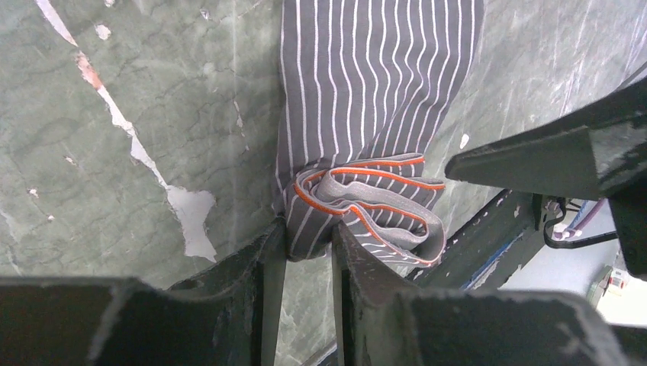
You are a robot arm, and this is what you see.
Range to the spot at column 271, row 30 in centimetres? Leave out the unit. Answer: 12.4
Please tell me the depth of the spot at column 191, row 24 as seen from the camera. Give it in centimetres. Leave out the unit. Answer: 10.8
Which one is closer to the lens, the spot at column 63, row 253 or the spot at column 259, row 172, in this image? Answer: spot at column 63, row 253
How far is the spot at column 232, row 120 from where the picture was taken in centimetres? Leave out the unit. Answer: 12.6
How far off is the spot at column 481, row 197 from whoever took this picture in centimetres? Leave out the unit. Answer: 26.0
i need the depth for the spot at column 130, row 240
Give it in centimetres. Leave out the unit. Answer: 11.9
